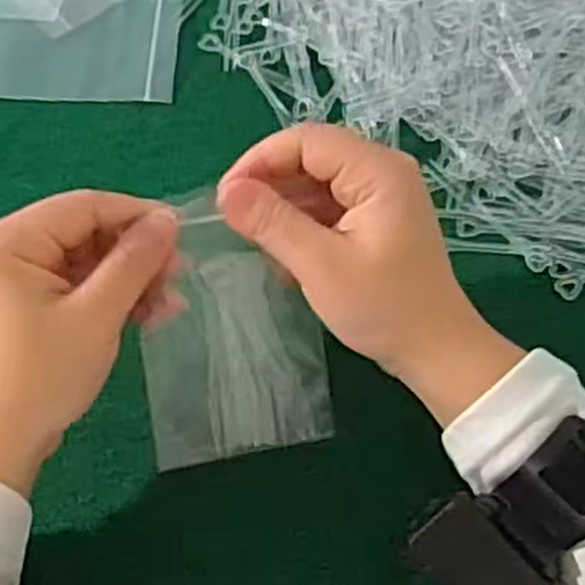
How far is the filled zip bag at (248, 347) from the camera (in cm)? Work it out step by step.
Edge pixels: (207, 188), (207, 463)
Physical span ~ 11.9 cm
Span in the image = 463 - 188 = 275 px
Focal length ~ 840 px
Distance = focal length * physical span / span in the image = 840 * 11.9 / 275 = 36.3 cm
